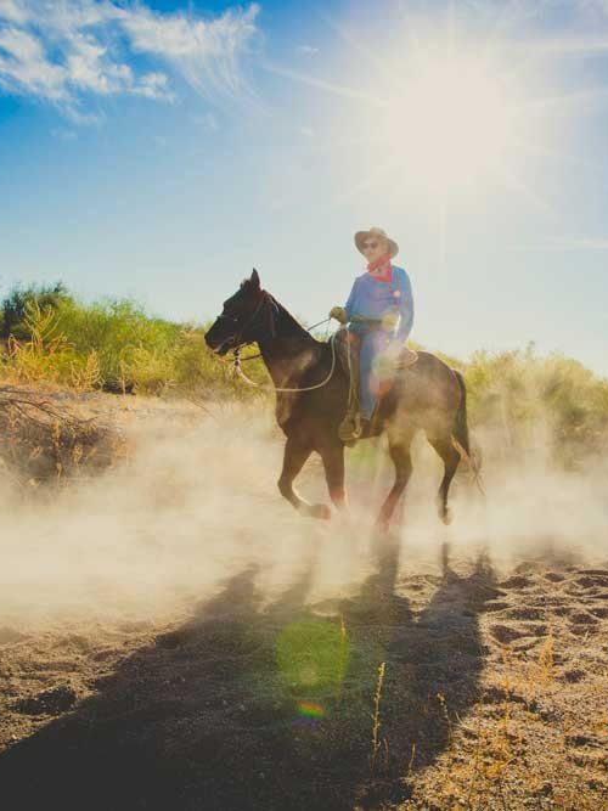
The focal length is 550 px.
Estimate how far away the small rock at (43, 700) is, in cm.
266.4
